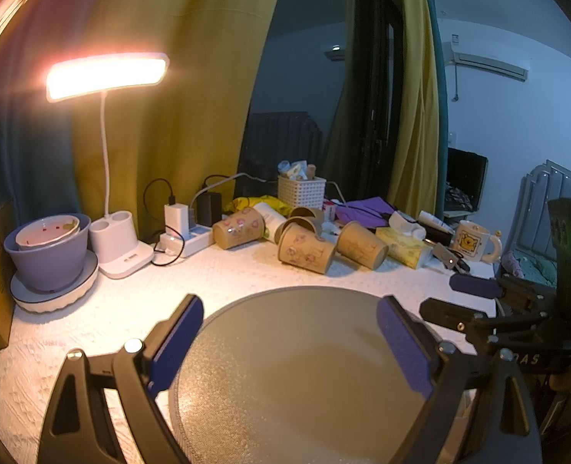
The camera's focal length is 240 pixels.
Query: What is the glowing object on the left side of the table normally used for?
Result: It is a lamp, normally used to light up a desk or work area.
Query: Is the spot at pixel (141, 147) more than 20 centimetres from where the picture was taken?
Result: yes
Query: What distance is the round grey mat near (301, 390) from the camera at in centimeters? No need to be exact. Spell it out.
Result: eighteen centimetres
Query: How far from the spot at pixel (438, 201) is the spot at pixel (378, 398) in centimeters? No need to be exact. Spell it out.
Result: one hundred twenty-one centimetres
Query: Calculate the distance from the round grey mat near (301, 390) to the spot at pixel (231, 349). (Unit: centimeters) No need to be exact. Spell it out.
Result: eight centimetres
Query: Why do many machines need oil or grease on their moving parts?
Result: Oil or grease reduces friction, so the parts move smoothly and wear out more slowly.
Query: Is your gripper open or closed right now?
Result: My gripper is open, with its two jaws spread wide apart.
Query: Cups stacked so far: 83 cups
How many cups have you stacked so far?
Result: I have stacked 83 cups so far.
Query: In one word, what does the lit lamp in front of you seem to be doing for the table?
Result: Lighting
